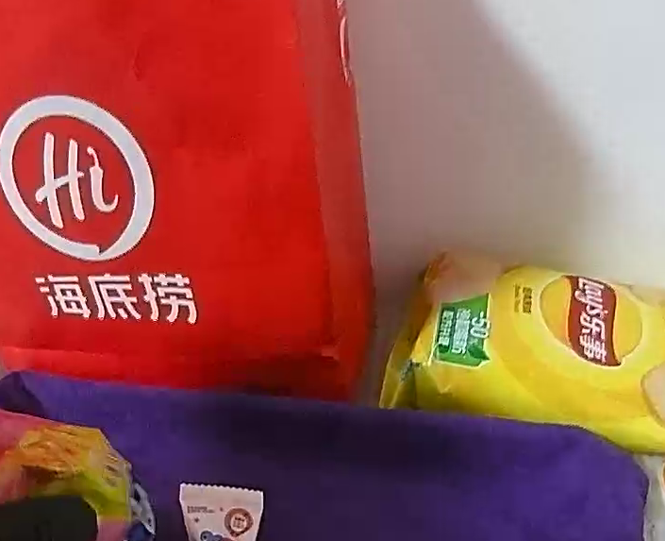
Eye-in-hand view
Query: Please report the distance between the lens and pixel (489,489). Use cm. Number only.
Result: 24.7
Query: Estimate the camera's range to pixel (304,259). Use cm. Number only.
Result: 23.6
Query: Of pixel (129,179) and pixel (501,266), which has the smaller depth?
Result: pixel (129,179)
Query: Give the depth of pixel (87,400) relative to the camera. Use cm. Number only.
Result: 30.0
